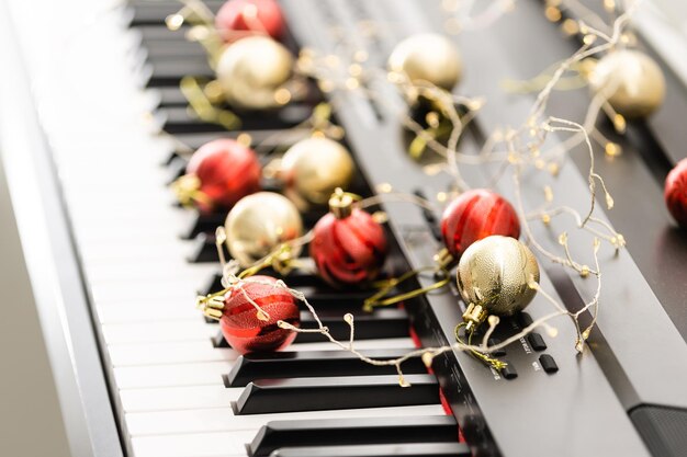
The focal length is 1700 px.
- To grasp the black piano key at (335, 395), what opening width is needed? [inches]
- 0.5 inches, roughly.
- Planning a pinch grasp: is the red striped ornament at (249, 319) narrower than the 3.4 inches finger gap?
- Yes
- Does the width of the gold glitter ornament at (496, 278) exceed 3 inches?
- No
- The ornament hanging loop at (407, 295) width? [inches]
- Somewhere near 0.4 inches.
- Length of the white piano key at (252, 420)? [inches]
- I'd say 5.3 inches.
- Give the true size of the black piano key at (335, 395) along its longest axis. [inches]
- 3.5 inches end to end.
